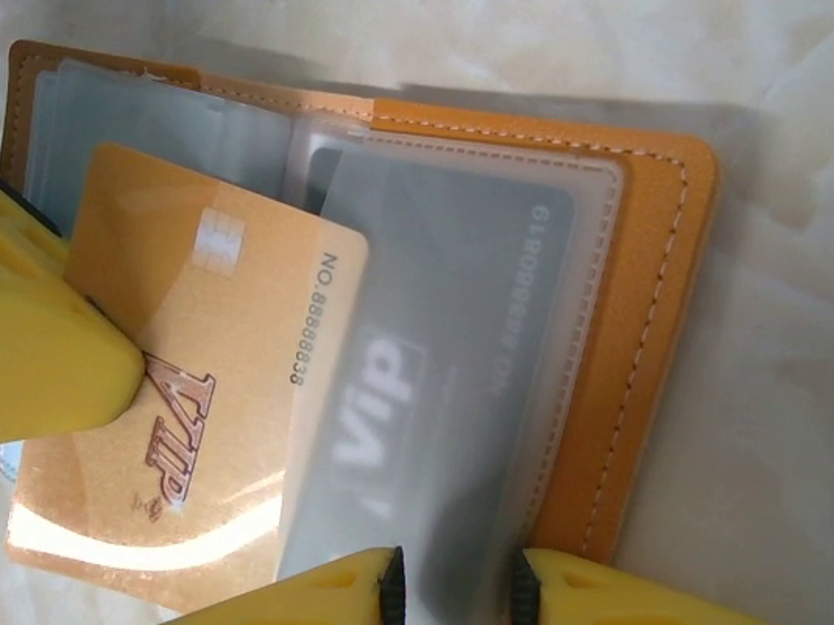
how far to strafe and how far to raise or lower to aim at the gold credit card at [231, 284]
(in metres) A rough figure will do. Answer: 0.04 m left / 0.04 m up
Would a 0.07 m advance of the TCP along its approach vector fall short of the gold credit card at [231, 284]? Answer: no
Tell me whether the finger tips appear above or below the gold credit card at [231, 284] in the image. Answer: below
